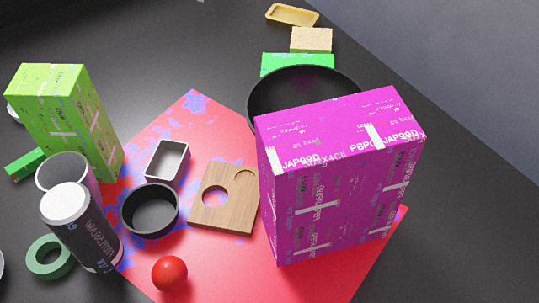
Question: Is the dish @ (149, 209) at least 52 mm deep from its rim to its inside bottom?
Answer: No.

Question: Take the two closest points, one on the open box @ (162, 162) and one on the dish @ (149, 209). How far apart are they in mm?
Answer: 10

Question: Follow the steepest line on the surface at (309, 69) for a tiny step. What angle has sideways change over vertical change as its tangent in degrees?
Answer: 14

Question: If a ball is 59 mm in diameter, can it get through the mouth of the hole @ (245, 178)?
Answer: No.

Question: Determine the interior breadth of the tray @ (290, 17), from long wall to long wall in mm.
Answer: 37

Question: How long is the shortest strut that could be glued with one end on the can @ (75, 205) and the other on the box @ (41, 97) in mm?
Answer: 84

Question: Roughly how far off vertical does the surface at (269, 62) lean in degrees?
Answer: 90

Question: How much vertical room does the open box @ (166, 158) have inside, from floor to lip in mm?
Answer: 23

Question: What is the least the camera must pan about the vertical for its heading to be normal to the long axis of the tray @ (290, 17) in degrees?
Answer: 24

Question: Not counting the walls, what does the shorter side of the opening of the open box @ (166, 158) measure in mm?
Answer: 41

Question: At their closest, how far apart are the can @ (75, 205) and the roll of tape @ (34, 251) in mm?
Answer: 9

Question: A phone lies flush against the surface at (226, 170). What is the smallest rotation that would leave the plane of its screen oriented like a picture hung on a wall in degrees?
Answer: 90

